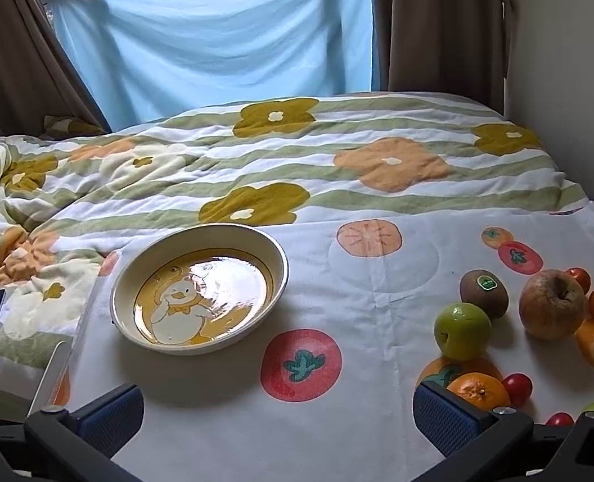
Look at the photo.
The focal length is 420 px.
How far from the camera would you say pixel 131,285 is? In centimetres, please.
47 centimetres

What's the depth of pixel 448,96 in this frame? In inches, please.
57 inches

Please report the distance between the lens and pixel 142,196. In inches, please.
42 inches

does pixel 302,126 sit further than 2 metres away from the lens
No

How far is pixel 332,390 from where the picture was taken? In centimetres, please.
36 centimetres

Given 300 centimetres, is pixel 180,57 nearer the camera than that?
Yes

